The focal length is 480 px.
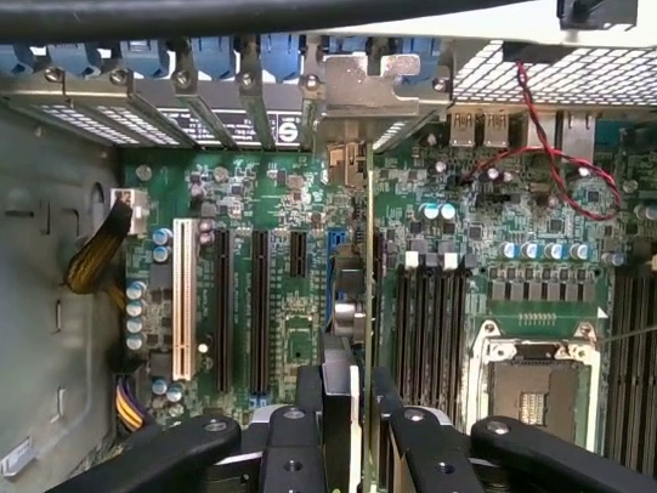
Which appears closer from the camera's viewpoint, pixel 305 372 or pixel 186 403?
pixel 305 372

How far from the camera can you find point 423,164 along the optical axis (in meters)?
0.27

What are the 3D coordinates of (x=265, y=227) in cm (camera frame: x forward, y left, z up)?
(26.2, 3.5, 1.0)

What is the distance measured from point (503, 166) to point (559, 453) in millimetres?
200

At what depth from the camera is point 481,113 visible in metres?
0.25

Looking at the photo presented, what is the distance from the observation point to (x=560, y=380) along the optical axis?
27.6 cm

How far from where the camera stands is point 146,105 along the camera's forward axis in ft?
0.54

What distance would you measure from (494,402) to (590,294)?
80 mm

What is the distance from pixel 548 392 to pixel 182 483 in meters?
0.24

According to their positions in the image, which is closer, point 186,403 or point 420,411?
point 420,411

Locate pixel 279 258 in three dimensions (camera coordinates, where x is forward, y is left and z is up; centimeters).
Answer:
(26.4, 2.7, -0.6)

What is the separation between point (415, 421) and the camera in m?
0.11

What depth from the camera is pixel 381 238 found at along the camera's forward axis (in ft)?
0.85

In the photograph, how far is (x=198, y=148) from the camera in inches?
10.12

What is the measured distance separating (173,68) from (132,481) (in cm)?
11.9

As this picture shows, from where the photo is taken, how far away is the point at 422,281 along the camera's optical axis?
0.26 m

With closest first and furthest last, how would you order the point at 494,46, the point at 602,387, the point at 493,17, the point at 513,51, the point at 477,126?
1. the point at 493,17
2. the point at 513,51
3. the point at 494,46
4. the point at 477,126
5. the point at 602,387

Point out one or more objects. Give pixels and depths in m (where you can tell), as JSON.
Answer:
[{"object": "graphics card", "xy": [369, 238]}, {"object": "green main board", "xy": [283, 202], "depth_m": 0.263}]
